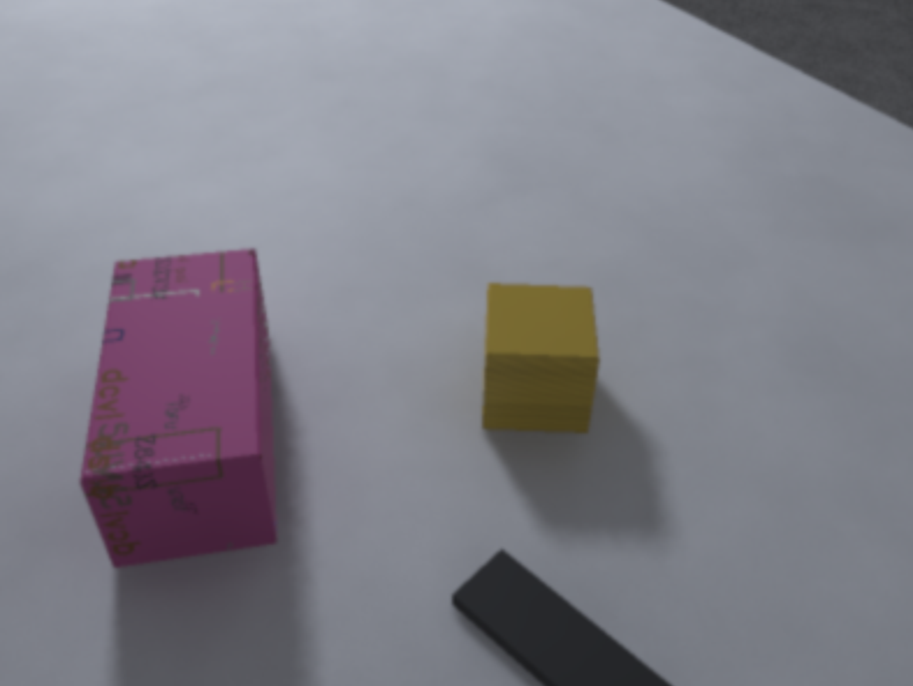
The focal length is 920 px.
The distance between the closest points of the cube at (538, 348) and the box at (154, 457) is 2.2 in.
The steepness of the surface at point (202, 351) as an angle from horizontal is 0 degrees.
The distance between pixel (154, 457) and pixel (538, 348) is 3.8 in.
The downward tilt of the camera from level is 44 degrees.
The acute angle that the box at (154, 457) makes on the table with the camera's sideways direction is 80 degrees.
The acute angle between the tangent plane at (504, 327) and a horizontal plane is 0 degrees.
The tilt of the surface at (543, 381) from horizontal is 90 degrees.
